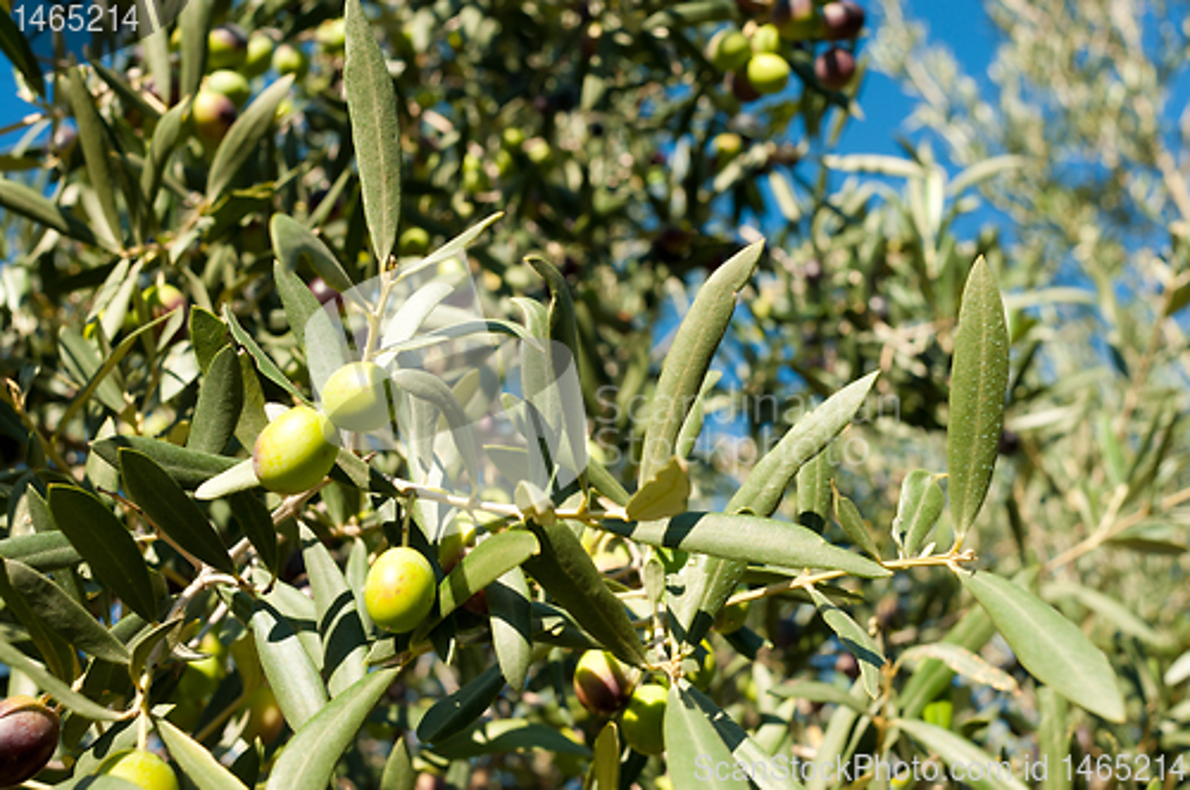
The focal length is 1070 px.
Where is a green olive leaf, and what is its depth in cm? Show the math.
Location: (976, 396)
Edges: (960, 543), (986, 262)
Span in the image = √((986 − 960)² + (543 − 262)²) = 282 px
Real span ≈ 5.9 cm
Depth = focal length × real span ÷ span in the image = 1070 × 5.9 ÷ 282 = 22.4 cm
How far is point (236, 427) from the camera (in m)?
0.231
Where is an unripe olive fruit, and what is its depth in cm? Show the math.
Location: (293, 450)
Edges: (265, 486), (324, 417)
Span in the image = √((324 − 265)² + (486 − 417)²) = 91 px
Real span ≈ 1.7 cm
Depth = focal length × real span ÷ span in the image = 1070 × 1.7 ÷ 91 = 20.0 cm
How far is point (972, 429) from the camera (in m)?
0.225
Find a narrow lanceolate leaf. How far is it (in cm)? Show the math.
Location: (748, 541)
Edges: (603, 522), (891, 572)
Span in the image = √((891 − 603)² + (572 − 522)²) = 292 px
Real span ≈ 5.6 cm
Depth = focal length × real span ÷ span in the image = 1070 × 5.6 ÷ 292 = 20.5 cm
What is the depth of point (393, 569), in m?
0.211
